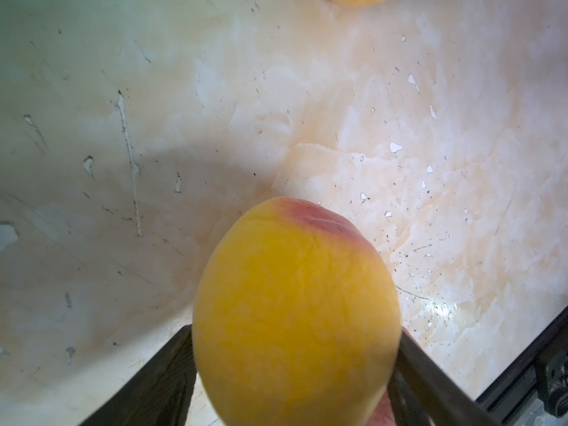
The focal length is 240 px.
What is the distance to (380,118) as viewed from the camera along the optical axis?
0.148 m

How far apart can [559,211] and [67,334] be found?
402mm

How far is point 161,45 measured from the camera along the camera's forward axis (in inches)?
4.01

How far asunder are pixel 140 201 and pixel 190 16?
0.264ft

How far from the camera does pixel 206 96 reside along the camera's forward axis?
0.111 m

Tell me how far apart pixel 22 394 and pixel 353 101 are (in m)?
0.202

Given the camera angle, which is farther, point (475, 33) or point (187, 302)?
point (475, 33)

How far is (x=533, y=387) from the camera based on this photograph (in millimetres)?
253

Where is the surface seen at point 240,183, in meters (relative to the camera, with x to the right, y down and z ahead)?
(-0.022, -0.015, 0.122)

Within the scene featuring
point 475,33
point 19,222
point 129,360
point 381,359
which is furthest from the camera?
point 475,33

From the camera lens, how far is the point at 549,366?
0.791 ft

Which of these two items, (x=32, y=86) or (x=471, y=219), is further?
(x=471, y=219)

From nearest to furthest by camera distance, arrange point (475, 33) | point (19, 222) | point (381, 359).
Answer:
point (381, 359) → point (19, 222) → point (475, 33)

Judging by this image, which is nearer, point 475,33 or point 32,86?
point 32,86

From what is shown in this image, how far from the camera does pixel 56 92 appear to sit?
0.092 meters

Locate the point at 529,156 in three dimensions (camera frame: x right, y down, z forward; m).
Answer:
(0.223, -0.048, 0.212)

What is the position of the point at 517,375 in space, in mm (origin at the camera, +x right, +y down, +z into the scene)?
(235, 153, 241)

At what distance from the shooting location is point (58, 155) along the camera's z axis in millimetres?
94

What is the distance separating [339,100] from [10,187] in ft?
0.501

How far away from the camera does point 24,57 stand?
87 mm

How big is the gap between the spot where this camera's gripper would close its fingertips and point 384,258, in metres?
0.097

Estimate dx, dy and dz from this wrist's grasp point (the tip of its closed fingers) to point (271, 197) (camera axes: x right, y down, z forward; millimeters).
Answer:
(-8, -56, 32)

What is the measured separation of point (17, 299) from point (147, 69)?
0.101m

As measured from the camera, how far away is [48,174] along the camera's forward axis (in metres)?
0.094

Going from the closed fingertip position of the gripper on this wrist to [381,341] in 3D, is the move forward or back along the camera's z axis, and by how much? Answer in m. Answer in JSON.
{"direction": "back", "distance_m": 0.027}

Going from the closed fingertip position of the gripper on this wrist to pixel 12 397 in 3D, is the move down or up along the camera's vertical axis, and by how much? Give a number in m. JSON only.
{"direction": "down", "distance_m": 0.022}

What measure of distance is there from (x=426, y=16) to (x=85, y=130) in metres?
0.204
